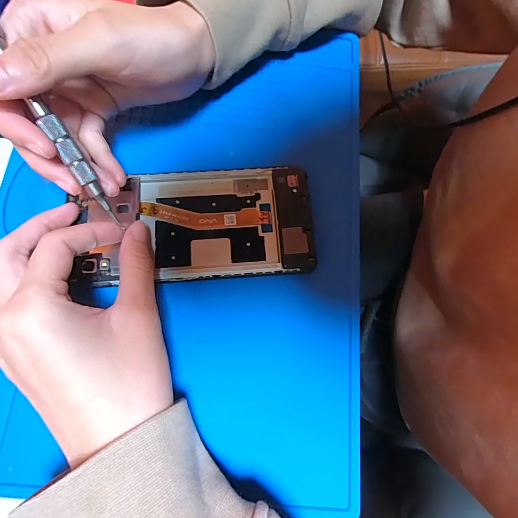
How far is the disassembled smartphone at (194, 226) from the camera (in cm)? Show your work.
Edges: (75, 258), (314, 241)
Actual size across the view ≈ 14.8 cm
Apparent size = √((314 − 75)² + (258 − 241)²) = 240 px
Focal length ≈ 320 px
Distance from the camera = focal length × actual size ÷ apparent size = 320 × 14.8 ÷ 240 = 19.7 cm
